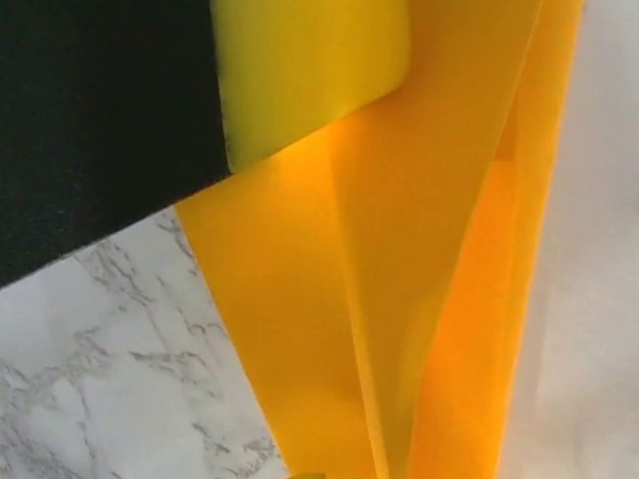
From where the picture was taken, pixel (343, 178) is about 4.2 in away.
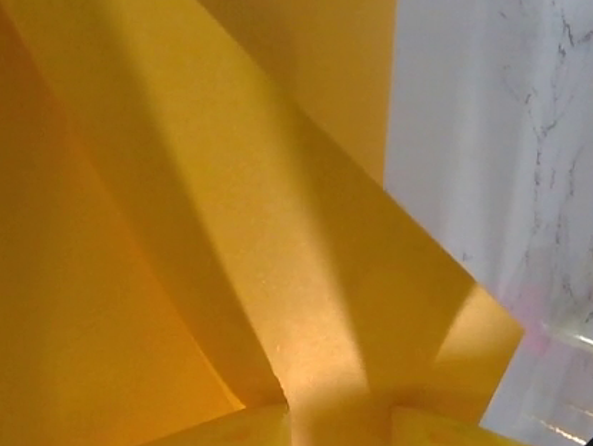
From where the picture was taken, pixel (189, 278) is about 3.3 in away.
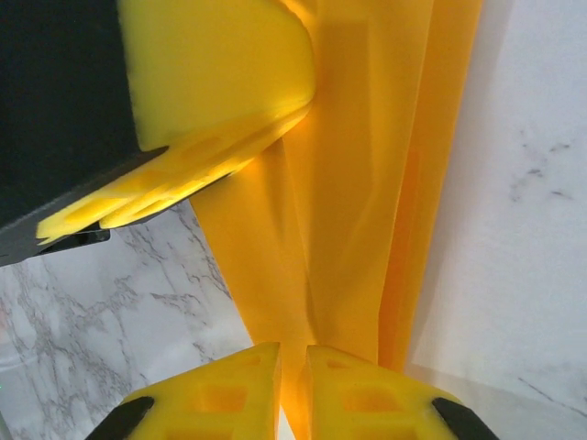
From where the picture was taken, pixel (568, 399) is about 2.6 in away.
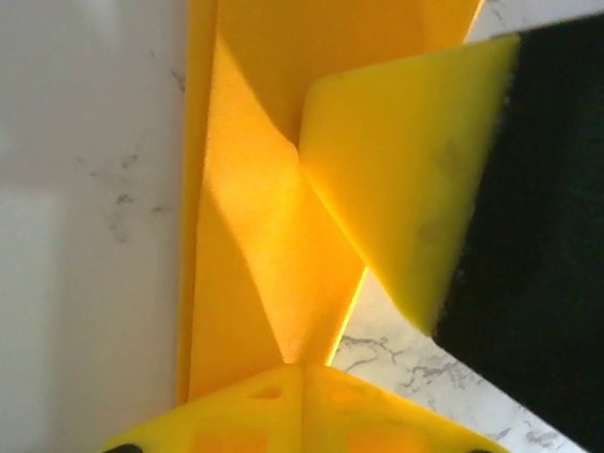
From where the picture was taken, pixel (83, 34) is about 2.6 in away.
